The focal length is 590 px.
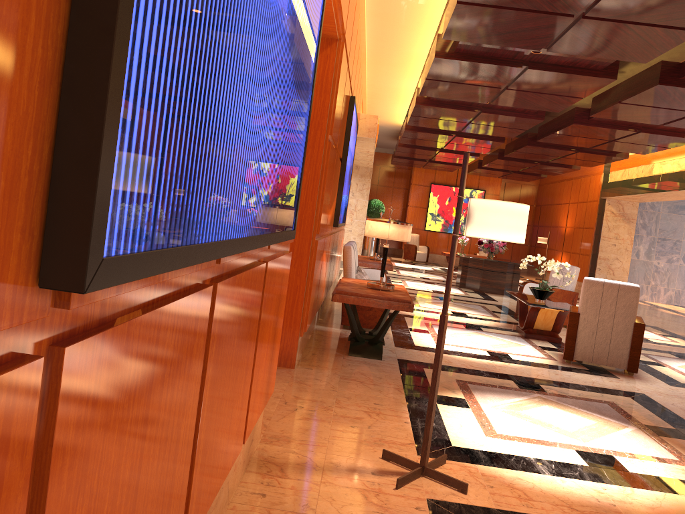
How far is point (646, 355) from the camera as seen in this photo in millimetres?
7596

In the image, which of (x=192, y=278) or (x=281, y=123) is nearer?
(x=192, y=278)

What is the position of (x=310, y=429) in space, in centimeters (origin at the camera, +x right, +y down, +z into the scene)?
(-19, 115, 347)

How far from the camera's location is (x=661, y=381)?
6.15 metres

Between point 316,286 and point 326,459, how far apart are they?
233cm

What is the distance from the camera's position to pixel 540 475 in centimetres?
323

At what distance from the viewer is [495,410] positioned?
14.2ft

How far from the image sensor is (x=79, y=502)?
2.94ft

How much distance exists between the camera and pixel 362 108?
12058 mm

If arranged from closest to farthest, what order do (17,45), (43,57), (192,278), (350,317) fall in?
(17,45), (43,57), (192,278), (350,317)

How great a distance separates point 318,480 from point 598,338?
14.6ft

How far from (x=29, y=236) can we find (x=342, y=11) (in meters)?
3.86

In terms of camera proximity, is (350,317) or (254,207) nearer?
(254,207)

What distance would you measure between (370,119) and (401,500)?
28.7 feet

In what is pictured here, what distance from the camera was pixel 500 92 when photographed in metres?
8.49

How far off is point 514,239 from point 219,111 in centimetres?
202

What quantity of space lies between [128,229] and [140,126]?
0.46ft

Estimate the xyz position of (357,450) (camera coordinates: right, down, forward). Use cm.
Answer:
(8, 119, 325)

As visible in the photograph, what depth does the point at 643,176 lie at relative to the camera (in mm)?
14606

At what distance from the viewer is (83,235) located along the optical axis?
2.26 ft

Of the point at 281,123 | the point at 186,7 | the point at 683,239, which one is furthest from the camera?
the point at 683,239

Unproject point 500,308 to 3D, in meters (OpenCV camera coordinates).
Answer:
(2.83, 1.34, 10.60)

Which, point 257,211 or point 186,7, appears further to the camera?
point 257,211
